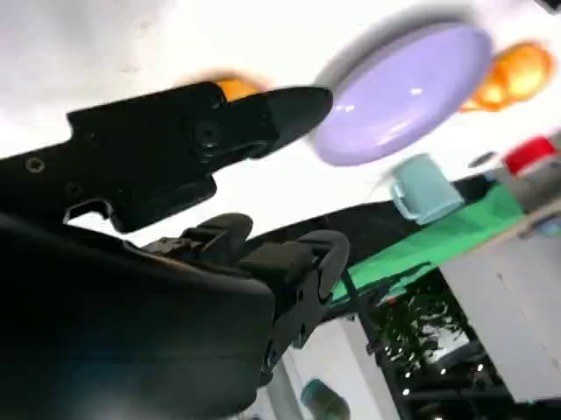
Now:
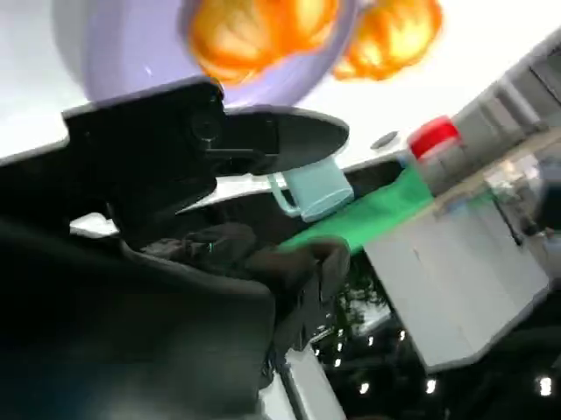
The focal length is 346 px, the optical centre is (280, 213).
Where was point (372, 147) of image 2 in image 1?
[469, 166]
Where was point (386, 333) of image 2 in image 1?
[463, 366]
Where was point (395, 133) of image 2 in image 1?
[491, 153]
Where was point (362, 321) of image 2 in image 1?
[436, 348]
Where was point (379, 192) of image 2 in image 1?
[470, 207]
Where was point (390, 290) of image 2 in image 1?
[469, 314]
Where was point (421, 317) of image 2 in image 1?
[506, 345]
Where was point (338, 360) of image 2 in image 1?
[407, 390]
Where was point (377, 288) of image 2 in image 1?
[452, 313]
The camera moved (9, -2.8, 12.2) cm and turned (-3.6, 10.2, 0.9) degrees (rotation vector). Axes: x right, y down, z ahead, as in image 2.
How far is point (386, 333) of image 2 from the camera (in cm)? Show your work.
In image 1: (463, 366)
Lens distortion: small
Without the rotation = (463, 366) rotated by (3.6, -10.2, -0.9) degrees = (389, 329)
Shift in y = 329 - 333 = -4 px, too small to triangulate
Depth by eye ≈ 498.6 cm
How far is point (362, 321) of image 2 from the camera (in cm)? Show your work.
In image 1: (436, 348)
Lens distortion: small
Without the rotation = (436, 348) rotated by (3.6, -10.2, -0.9) degrees = (366, 314)
Shift in y = 314 - 321 = -7 px, too small to triangulate
Depth by eye ≈ 394.1 cm
